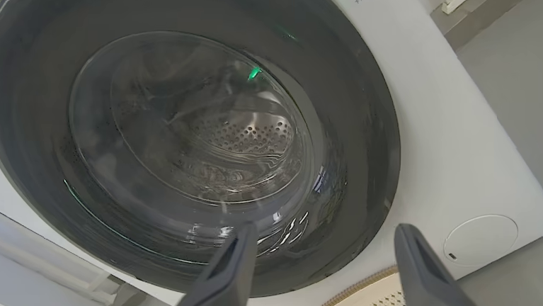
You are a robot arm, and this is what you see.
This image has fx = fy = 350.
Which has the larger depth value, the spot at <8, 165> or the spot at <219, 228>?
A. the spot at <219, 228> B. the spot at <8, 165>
A
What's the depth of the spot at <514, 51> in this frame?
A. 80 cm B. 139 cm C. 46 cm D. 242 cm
A
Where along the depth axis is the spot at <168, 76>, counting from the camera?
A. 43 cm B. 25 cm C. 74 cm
A
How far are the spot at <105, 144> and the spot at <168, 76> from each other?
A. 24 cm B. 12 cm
B
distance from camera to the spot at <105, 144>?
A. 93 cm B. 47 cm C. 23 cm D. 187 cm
B
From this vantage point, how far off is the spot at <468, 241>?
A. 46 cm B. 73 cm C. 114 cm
A
